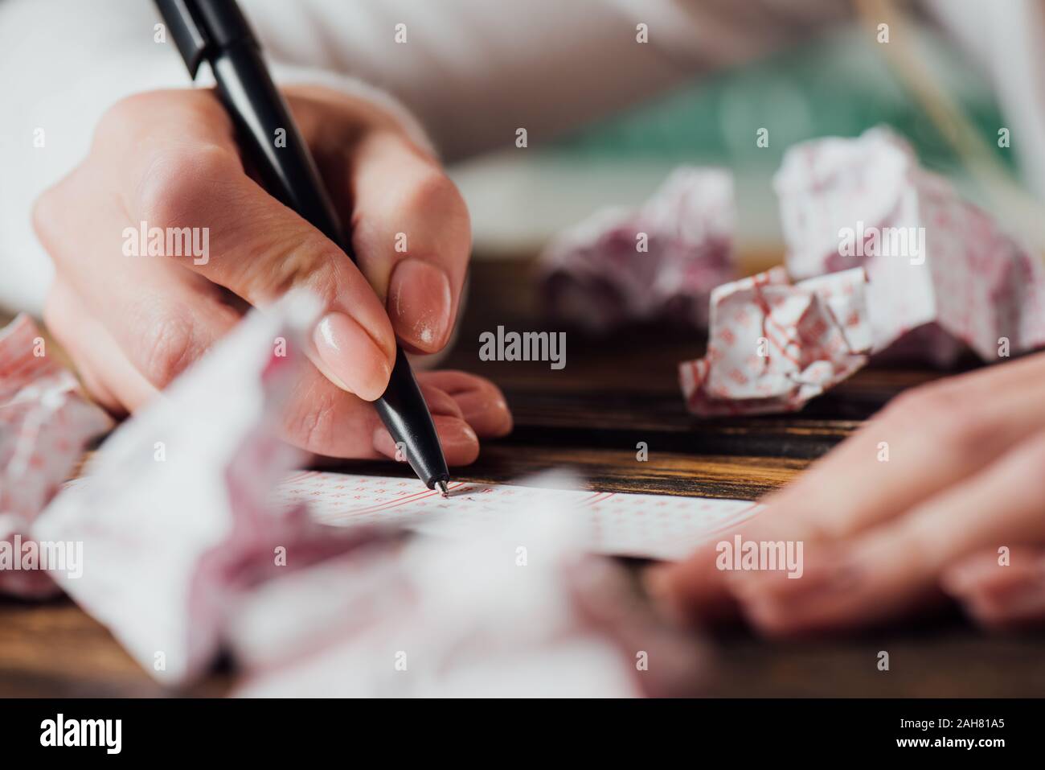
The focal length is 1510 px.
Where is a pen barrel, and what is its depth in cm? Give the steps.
Pixel: (321, 212)
Endpoints: (230, 49), (440, 479)
Apparent size = sqrt((440 - 230)^2 + (479 - 49)^2) = 479 px
Actual size ≈ 8.2 cm
Depth = focal length * actual size / apparent size = 1510 * 8.2 / 479 = 25.8 cm
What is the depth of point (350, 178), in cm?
28.9
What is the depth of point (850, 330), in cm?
28.2
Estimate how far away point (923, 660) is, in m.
0.177
